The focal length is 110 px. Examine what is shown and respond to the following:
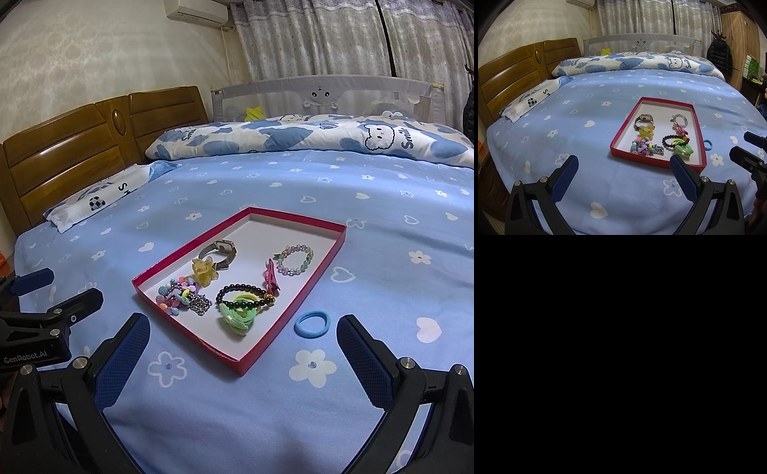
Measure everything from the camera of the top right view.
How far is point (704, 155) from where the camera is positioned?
0.193m

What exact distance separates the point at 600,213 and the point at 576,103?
19.34 inches

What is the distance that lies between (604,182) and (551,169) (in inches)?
5.45

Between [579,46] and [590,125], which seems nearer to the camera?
[590,125]

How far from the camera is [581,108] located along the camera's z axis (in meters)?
0.468

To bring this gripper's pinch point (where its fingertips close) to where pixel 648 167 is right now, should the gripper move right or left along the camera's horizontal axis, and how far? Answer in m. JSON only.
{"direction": "right", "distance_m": 0.050}

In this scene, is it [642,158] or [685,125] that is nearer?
[642,158]

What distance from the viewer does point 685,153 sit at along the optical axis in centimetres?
21.5

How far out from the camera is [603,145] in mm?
280

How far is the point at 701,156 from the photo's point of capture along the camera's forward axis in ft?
0.692

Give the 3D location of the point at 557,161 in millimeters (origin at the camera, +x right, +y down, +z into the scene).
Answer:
(-169, 96, 232)

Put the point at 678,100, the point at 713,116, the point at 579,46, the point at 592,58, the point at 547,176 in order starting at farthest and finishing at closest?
the point at 579,46 → the point at 592,58 → the point at 678,100 → the point at 713,116 → the point at 547,176

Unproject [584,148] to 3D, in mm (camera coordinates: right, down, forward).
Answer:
(-103, 65, 270)

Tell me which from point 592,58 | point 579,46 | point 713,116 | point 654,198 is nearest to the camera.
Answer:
point 654,198

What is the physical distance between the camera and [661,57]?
0.972 meters

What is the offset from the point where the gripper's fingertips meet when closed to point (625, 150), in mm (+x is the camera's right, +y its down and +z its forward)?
(3, 29, 130)

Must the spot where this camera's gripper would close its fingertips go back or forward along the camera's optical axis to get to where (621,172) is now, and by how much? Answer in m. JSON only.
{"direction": "forward", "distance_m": 0.082}

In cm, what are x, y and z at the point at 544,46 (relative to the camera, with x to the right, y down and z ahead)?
(-96.7, -93.0, 83.5)

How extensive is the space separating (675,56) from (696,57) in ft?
1.431

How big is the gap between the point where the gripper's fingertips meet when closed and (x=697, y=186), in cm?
9.1

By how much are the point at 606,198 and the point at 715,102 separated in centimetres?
63.5

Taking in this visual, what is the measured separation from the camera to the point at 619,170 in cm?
21.6

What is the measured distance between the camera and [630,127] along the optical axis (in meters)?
0.330

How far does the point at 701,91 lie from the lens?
1.759ft

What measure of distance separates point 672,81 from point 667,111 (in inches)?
15.51

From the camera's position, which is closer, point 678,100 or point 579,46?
point 678,100

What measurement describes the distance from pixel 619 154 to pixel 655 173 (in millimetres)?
89
